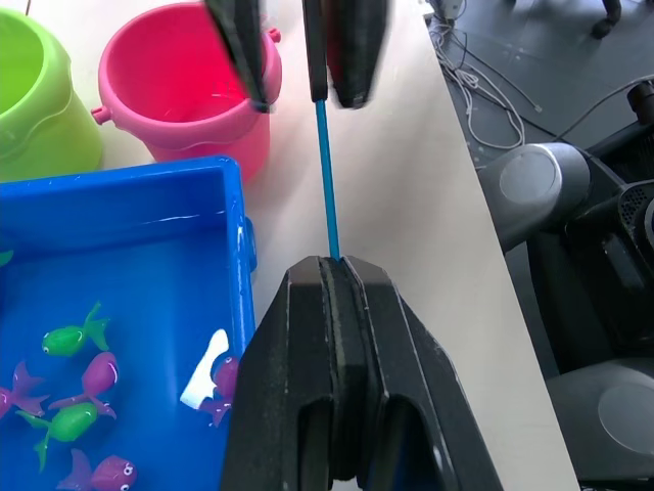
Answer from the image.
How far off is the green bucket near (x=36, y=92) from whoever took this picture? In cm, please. 24.8 cm.
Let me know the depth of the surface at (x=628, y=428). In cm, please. 33.8 cm.
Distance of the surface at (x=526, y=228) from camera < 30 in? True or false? True.
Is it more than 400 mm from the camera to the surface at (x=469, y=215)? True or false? False.
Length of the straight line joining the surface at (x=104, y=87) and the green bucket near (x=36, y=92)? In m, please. 0.041 m.
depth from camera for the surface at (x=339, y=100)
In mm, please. 107 mm.
